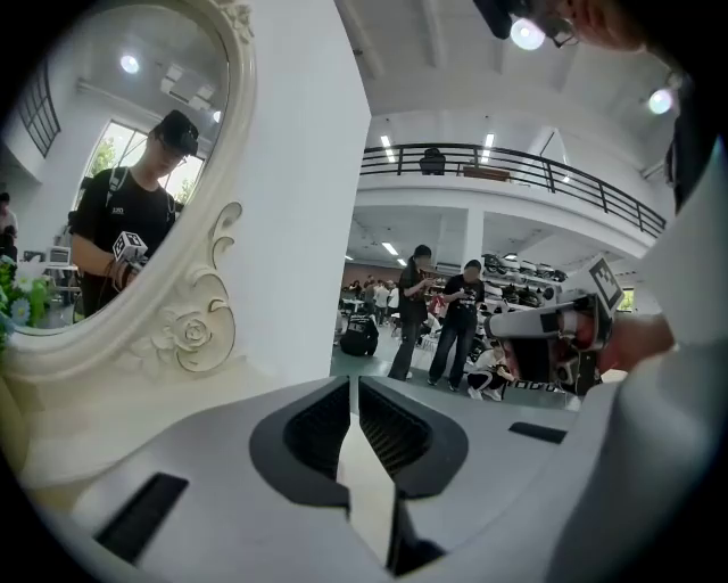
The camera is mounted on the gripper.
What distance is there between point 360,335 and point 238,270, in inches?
91.2 inches

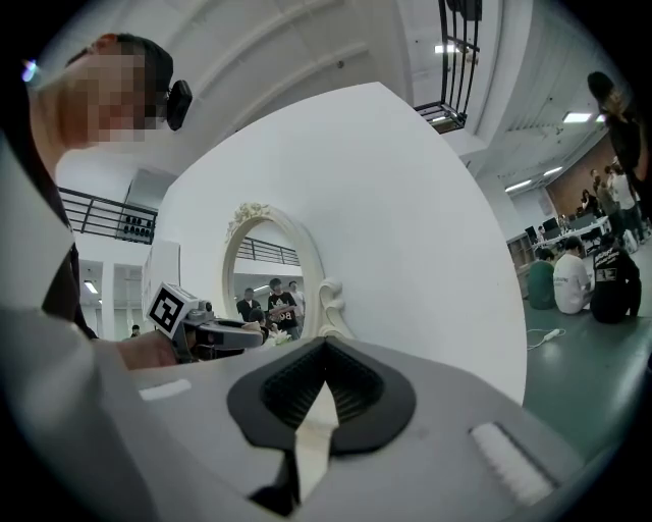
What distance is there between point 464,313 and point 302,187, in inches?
25.7 inches

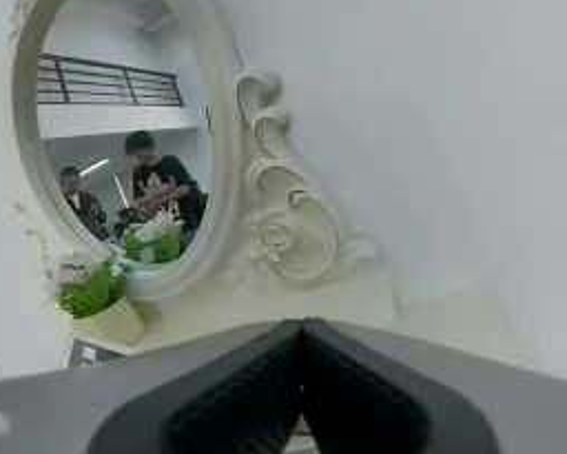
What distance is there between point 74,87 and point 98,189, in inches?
8.3 inches

